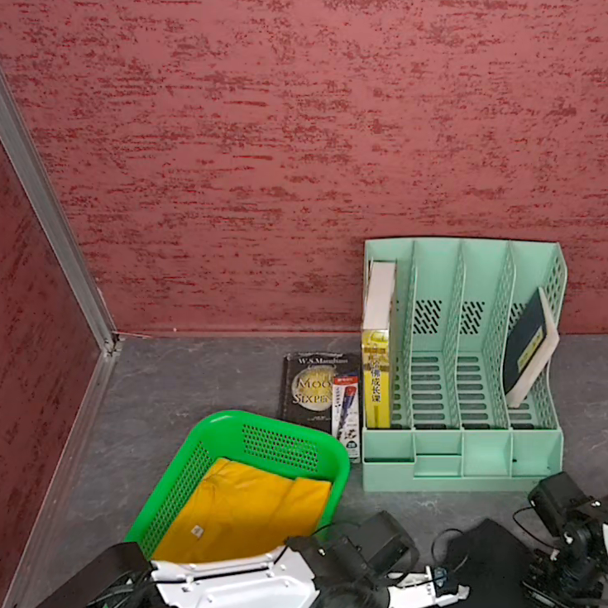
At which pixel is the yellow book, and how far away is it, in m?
(376, 327), 0.867 m
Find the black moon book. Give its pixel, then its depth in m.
(308, 375), 1.139 m
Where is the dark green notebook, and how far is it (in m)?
(532, 337), 1.028 m
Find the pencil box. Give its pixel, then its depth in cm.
(346, 391), 109.4 cm
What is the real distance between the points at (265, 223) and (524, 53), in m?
0.493
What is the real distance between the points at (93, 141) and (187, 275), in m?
0.281
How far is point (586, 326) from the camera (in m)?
1.264
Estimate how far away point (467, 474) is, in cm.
99.1
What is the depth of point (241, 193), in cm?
100.9
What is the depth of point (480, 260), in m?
1.034
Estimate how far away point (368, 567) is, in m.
0.670
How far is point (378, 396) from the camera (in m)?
0.971
